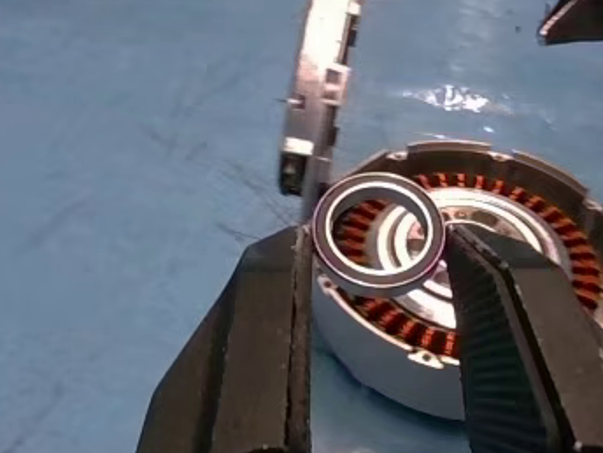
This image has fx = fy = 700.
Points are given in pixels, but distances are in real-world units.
[request] What distance separates pixel (7, 99) from pixel (230, 387)? Answer in a sentence.
[reply] The Euclidean distance from pixel (7, 99) to pixel (230, 387) measures 28.2 cm.
[request] i need the depth for pixel (561, 97)
Answer in a sentence.
[reply] The depth of pixel (561, 97) is 32.3 cm.
[request] Range to pixel (491, 399)? Answer in a sentence.
[reply] The range from the camera to pixel (491, 399) is 8.0 cm.
[request] What's the camera's distance to pixel (7, 99)? Answer in a sentence.
[reply] In camera coordinates, pixel (7, 99) has a depth of 30.9 cm.
